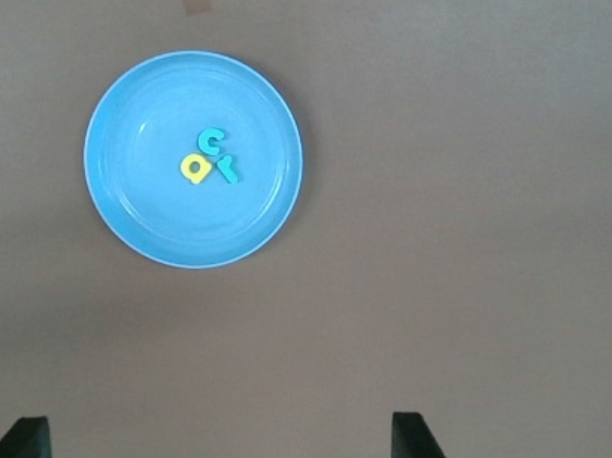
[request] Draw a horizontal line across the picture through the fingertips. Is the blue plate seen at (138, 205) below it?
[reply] No.
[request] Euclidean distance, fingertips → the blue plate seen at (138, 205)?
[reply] The fingertips are 40.4 cm from the blue plate seen at (138, 205).
